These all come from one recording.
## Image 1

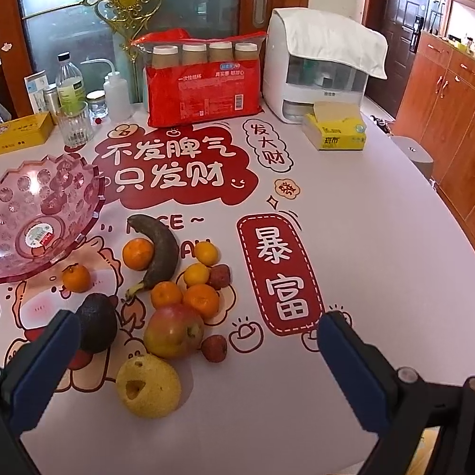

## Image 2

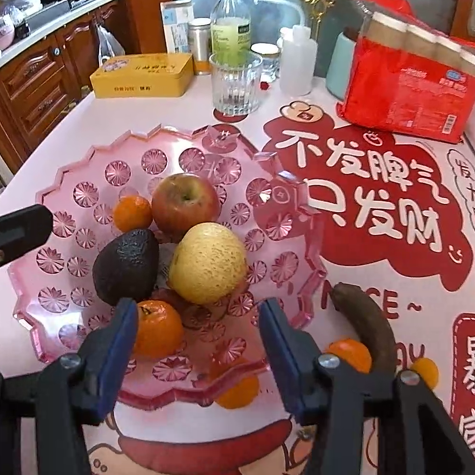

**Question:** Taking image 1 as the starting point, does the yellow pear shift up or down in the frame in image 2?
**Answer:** Up.

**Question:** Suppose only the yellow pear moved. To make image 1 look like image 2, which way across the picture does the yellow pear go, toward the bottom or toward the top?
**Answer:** Toward the top.

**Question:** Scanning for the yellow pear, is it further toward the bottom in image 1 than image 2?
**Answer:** Yes.

